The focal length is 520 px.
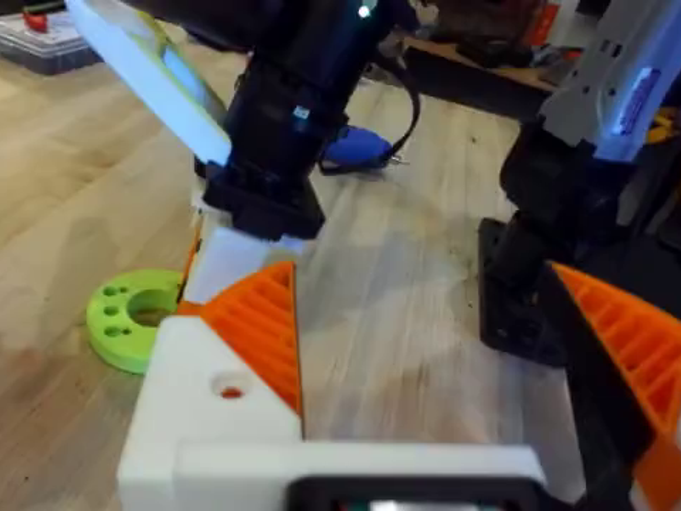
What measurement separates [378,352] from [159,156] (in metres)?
0.33

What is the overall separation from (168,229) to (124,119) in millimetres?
225

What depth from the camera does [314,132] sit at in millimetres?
262

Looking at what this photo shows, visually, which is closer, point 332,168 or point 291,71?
point 291,71

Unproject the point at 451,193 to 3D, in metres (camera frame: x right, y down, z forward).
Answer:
(0.133, -0.074, 0.637)

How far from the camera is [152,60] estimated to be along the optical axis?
226mm

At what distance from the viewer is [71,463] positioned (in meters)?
0.27

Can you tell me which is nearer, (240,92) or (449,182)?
(240,92)

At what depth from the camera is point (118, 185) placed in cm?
48.9

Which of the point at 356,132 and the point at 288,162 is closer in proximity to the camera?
the point at 288,162

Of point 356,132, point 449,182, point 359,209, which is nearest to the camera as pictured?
point 359,209

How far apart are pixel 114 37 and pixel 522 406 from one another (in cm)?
35.0

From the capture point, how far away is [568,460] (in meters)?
0.36

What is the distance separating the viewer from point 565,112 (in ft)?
1.33

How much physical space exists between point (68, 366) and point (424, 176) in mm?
474

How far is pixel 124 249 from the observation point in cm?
41.7

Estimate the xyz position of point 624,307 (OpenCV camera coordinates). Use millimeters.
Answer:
(78, 14, 149)

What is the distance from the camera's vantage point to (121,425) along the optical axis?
0.965 feet

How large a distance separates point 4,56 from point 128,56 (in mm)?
579

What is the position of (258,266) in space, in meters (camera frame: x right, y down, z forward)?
(-0.045, 0.006, 0.280)

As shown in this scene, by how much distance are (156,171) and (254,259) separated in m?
0.30

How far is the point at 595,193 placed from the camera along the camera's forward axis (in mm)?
403

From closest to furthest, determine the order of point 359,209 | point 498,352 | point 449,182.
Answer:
1. point 498,352
2. point 359,209
3. point 449,182
